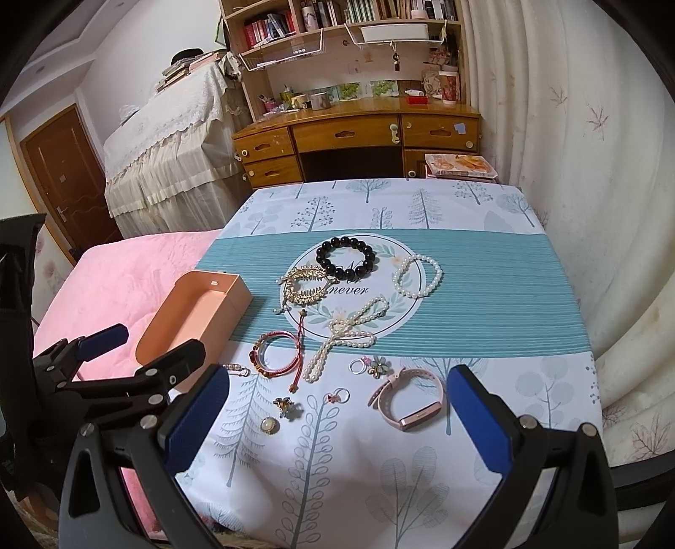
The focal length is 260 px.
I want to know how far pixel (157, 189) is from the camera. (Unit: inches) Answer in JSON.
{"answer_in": 50.6}

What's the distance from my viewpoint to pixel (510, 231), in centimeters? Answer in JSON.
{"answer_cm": 36.6}

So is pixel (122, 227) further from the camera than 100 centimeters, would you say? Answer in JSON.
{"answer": true}

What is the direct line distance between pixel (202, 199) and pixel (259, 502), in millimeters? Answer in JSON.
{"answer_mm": 1534}

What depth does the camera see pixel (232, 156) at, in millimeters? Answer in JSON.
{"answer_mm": 1207}

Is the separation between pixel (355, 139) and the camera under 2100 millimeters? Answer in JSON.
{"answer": true}

